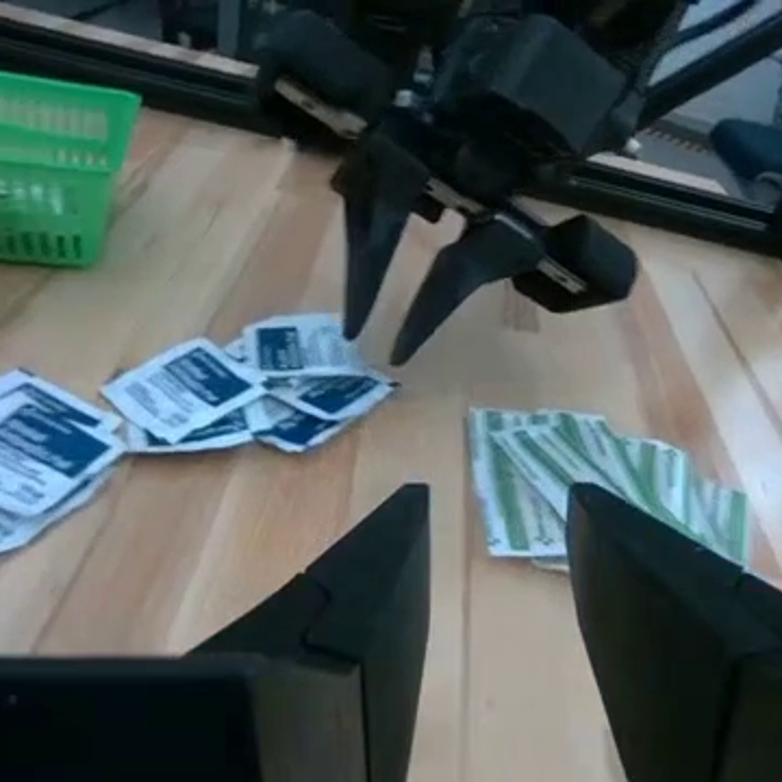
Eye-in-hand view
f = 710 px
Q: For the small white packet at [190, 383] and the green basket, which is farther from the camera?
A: green basket
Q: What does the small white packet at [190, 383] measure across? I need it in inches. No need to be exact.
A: 2
